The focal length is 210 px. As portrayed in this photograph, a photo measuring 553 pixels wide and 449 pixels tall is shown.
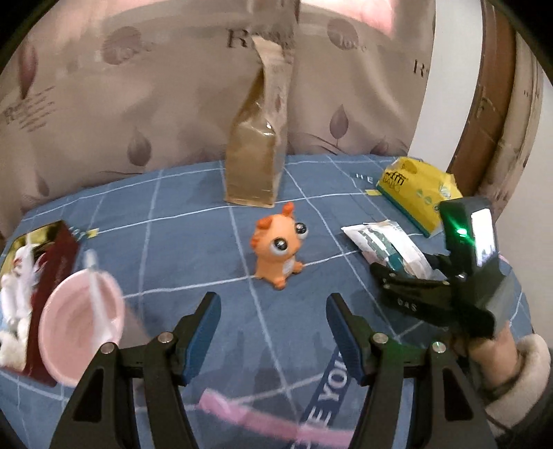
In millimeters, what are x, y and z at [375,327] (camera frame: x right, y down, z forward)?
(107, 93, 189)

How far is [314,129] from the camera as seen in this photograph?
0.43 meters

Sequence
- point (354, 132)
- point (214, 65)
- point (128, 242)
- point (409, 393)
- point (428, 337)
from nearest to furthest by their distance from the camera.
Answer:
point (409, 393) < point (428, 337) < point (128, 242) < point (214, 65) < point (354, 132)

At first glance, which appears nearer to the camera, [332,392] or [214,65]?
[332,392]

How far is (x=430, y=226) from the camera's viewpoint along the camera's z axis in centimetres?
28.7

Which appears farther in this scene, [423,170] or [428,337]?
[423,170]

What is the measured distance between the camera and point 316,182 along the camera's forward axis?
37.4 cm

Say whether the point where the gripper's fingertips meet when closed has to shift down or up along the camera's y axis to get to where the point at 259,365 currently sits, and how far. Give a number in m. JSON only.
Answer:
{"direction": "down", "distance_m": 0.076}

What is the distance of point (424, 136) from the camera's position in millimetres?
520

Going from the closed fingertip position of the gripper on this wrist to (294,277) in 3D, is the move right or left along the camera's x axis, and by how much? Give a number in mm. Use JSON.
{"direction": "right", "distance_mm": 25}

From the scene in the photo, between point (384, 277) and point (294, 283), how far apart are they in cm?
10.2

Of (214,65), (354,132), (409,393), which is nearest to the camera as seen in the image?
(409,393)

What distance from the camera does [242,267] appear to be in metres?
0.23

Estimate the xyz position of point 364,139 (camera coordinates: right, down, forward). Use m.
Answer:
(0.238, -0.254, 0.472)

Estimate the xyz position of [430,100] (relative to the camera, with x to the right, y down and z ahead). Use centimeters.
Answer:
(50.8, -44.2, 42.8)

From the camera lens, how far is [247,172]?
27.6 centimetres

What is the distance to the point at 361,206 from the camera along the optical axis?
1.107ft

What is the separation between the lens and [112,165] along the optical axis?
0.33 m

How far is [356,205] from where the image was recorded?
1.108ft

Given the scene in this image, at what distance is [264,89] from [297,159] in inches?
9.93

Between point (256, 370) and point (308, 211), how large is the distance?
22.7cm

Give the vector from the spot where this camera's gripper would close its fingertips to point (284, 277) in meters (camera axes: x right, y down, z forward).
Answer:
(0.012, 0.007, 0.089)

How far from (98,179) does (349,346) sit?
50.9cm

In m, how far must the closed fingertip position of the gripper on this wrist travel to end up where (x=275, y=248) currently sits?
0.06

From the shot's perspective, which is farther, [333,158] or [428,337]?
[333,158]

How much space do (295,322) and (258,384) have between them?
7.1cm

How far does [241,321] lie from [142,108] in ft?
1.29
